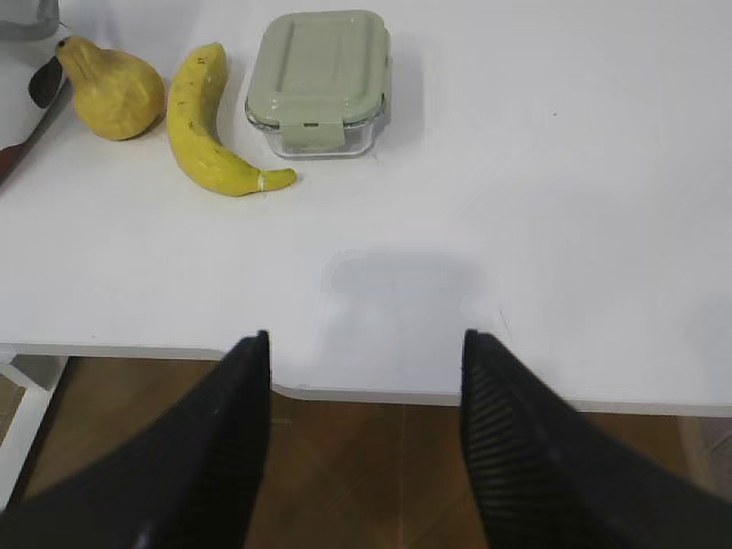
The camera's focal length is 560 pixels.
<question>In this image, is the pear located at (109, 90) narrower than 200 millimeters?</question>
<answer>yes</answer>
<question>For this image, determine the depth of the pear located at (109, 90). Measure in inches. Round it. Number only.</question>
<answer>18</answer>
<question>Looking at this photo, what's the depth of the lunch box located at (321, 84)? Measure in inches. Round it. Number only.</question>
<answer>16</answer>
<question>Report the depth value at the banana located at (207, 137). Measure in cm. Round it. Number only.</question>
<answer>43</answer>
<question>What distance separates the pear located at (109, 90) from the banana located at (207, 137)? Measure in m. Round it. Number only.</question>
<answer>0.09</answer>
